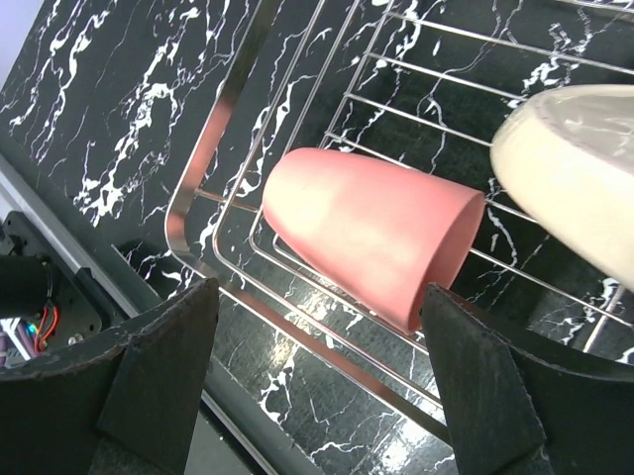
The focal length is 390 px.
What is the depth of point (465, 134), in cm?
25.7
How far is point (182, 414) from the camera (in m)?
0.112
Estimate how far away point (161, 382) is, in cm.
9.8
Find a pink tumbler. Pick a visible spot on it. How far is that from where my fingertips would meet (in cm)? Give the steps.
Where the fingertips would meet: at (316, 292), depth ≈ 14.9 cm
Pink tumbler: at (386, 228), depth ≈ 17.0 cm
Ahead = object depth - fingertip depth = 17.0 - 14.9 = 2.1 cm
Right of the fingertips ≈ 3.1 cm
Down from the fingertips ≈ -2.5 cm
Distance = √(ahead² + right² + down²) = √(2.1² + 3.1² + (-2.5)²) = 4.5 cm
